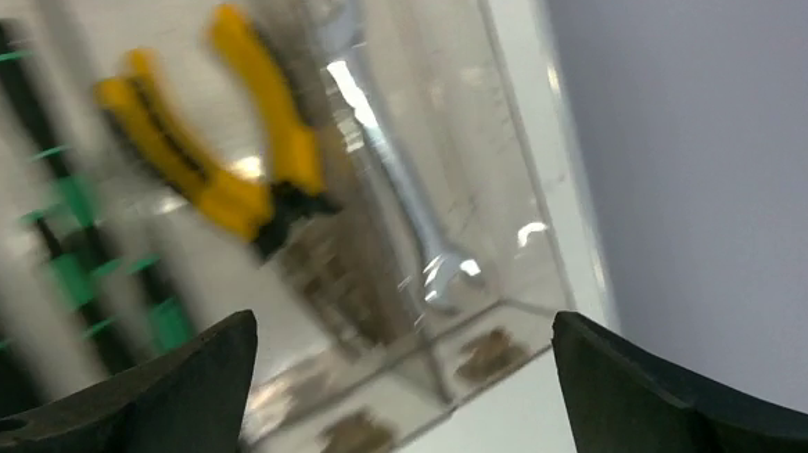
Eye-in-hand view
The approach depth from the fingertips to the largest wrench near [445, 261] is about 4 inches.
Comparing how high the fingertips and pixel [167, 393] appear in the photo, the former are higher.
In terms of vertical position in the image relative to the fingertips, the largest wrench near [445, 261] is further up.
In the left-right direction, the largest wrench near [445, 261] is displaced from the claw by 1 inch right.
